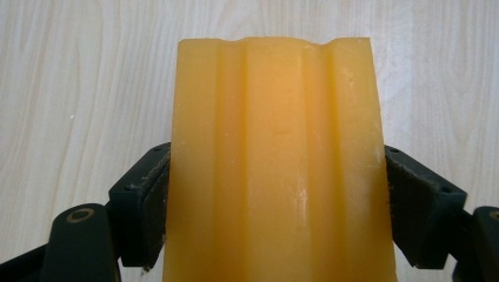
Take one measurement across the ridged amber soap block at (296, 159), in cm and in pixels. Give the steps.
Actual size ~ 6.6 cm
Opposite edges: (171, 159), (384, 159)
Size in pixels = 384 - 171 = 213 px
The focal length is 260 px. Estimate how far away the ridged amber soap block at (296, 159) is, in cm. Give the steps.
Distance from the camera = focal length * actual size / size in pixels = 260 * 6.6 / 213 = 8.1 cm
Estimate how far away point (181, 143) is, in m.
0.081
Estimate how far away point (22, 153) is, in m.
0.206
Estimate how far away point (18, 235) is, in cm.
19.8
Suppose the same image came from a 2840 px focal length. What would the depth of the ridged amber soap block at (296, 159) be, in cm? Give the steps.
Distance from the camera = focal length * actual size / size in pixels = 2840 * 6.6 / 213 = 88.0 cm
